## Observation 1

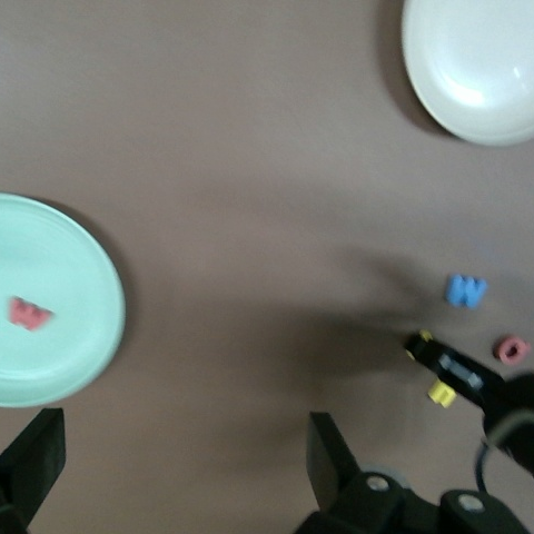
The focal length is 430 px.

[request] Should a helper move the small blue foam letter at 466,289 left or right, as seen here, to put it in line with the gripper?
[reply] left
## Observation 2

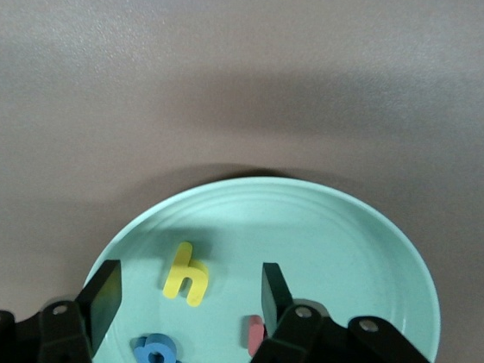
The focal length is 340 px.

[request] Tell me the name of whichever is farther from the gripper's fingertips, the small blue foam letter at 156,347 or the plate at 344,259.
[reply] the plate
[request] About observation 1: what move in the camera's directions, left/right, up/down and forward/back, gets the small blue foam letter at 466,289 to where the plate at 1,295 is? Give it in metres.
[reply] 0.465 m left; 0.002 m down; 0.063 m back
